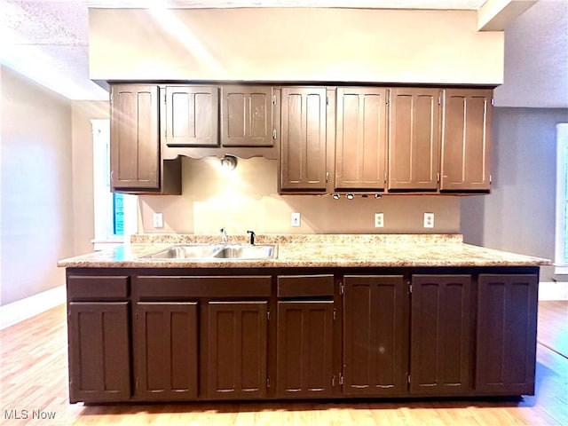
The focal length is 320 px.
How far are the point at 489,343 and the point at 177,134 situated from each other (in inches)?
98.0

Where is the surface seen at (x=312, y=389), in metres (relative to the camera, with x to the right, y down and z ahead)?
(0.18, 1.08, 1.94)

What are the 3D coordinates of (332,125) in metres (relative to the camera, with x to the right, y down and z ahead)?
(0.35, -0.64, 2.30)

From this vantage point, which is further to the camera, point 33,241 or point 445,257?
point 33,241

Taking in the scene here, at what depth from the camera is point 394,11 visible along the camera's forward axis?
2.33m

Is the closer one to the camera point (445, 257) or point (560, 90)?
point (445, 257)

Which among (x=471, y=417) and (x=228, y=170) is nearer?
(x=471, y=417)

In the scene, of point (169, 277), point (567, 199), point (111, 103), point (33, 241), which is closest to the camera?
point (169, 277)

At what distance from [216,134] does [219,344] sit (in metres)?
1.41

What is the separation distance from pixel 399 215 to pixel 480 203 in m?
2.20

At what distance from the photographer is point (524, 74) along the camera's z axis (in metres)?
3.21

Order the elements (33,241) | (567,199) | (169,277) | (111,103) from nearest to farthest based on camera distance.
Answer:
(169,277)
(111,103)
(33,241)
(567,199)

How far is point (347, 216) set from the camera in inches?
107

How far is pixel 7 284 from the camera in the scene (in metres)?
3.27

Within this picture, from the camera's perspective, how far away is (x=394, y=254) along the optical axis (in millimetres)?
2166

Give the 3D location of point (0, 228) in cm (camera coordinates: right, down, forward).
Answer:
(-283, 16, 315)

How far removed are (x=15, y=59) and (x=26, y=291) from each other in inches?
95.7

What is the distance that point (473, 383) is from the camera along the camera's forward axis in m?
1.98

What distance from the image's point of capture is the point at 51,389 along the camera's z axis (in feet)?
7.13

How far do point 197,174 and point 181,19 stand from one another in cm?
115

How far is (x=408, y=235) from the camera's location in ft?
8.79

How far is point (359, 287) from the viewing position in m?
1.94

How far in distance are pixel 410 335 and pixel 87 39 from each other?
3386 mm
